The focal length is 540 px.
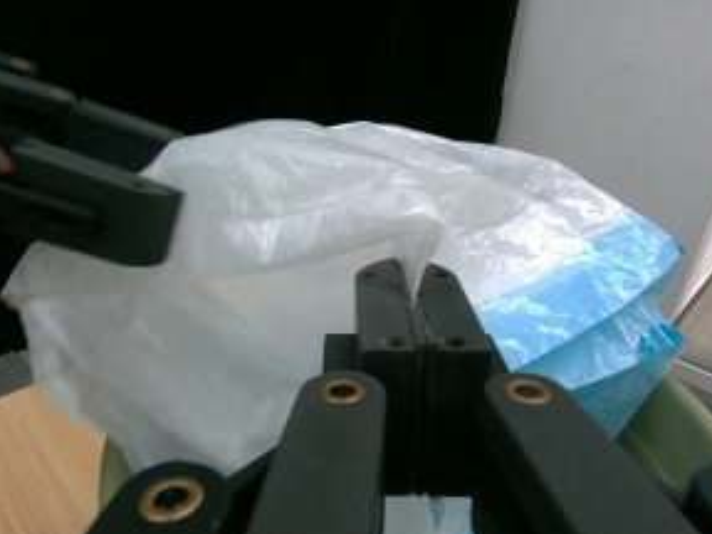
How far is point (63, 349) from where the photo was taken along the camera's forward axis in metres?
0.165

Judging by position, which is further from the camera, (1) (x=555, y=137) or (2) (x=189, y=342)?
(1) (x=555, y=137)

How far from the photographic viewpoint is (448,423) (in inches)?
3.14

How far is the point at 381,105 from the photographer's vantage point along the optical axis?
1531 millimetres

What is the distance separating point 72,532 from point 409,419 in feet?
1.185

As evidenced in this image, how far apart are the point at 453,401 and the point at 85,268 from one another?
13.1cm

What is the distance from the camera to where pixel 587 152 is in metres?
1.742

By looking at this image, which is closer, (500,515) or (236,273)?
(500,515)

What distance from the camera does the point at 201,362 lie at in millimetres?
147

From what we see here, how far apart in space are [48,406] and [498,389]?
474 millimetres

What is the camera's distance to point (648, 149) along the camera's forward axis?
5.334 feet

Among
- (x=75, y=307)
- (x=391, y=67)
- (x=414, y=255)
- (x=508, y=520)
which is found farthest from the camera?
(x=391, y=67)

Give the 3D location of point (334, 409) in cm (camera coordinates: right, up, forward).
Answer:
(-0.3, -1.7, 6.5)

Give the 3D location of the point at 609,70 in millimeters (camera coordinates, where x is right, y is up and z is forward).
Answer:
(768, 596, 1629)

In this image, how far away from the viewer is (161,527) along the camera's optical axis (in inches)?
2.07

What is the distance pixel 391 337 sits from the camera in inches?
3.24

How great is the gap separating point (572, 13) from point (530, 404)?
1.879 meters

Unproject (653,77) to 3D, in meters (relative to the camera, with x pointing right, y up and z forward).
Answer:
(0.868, 0.551, 1.564)

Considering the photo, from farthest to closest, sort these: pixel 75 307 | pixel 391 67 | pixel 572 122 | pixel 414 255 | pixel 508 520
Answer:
1. pixel 572 122
2. pixel 391 67
3. pixel 75 307
4. pixel 414 255
5. pixel 508 520

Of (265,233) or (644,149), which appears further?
(644,149)

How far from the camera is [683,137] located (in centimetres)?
156.4

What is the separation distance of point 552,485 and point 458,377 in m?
0.025

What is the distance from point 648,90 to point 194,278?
1.774 meters
